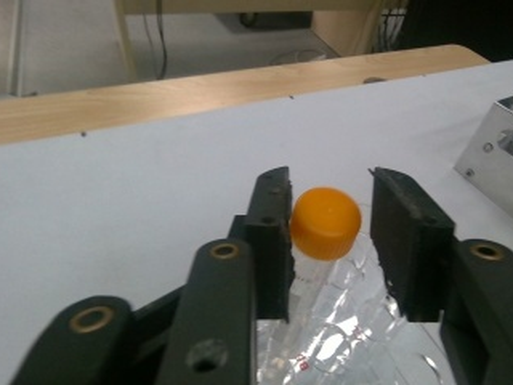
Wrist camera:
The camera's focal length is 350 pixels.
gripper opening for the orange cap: 1.7 cm
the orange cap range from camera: 8.9 cm
